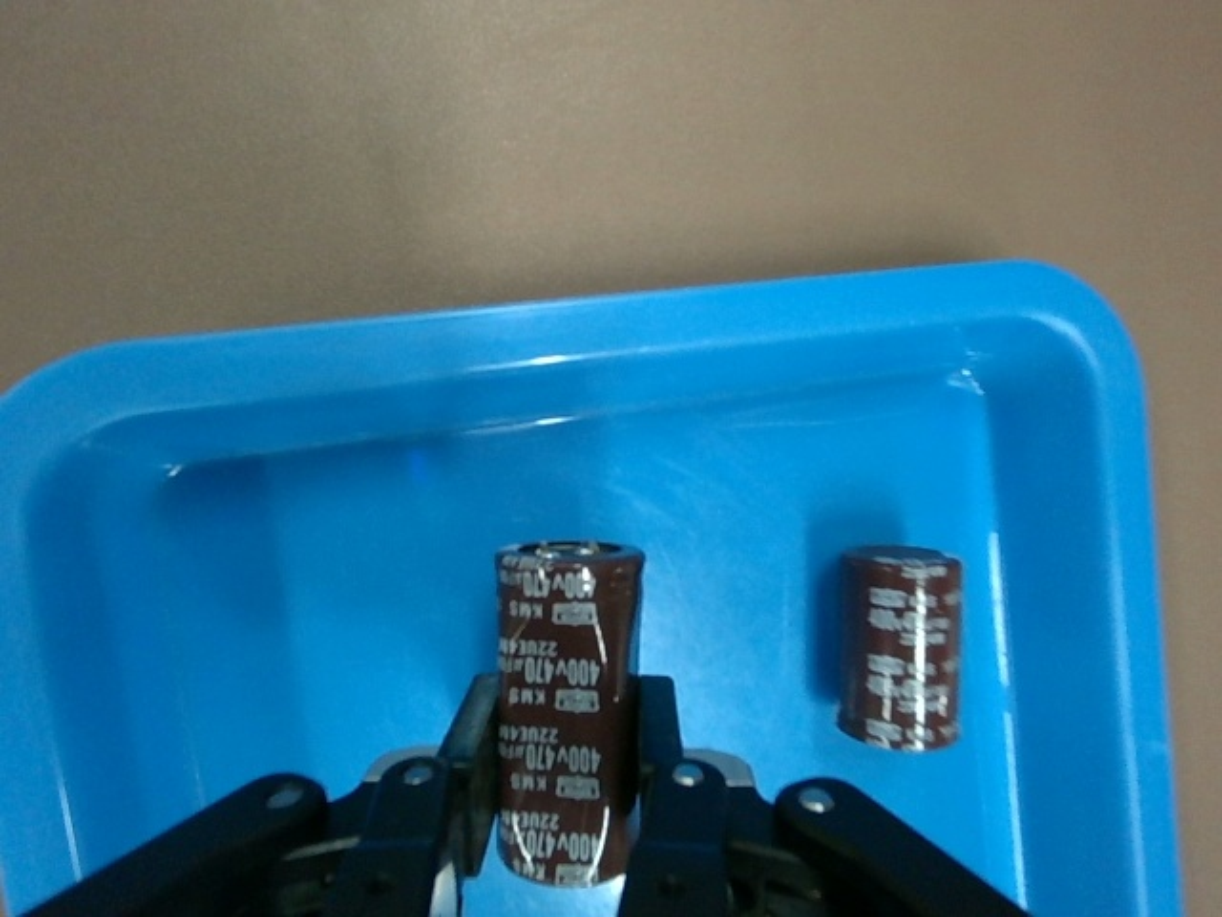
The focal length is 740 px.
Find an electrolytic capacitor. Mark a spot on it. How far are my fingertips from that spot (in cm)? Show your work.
Where the fingertips would meet: at (570, 746), depth ≈ 16.4 cm
Electrolytic capacitor: at (566, 732), depth ≈ 13.4 cm
Ahead = object depth − fingertip depth = 13.4 − 16.4 = -3.0 cm
Right of the fingertips ≈ 0.1 cm
Down from the fingertips ≈ -1.4 cm
Distance = √(ahead² + right² + down²) = √((-3.0)² + 0.1² + (-1.4)²) = 3.3 cm
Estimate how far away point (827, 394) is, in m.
0.198
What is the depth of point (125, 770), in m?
0.151
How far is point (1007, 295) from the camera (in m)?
0.174
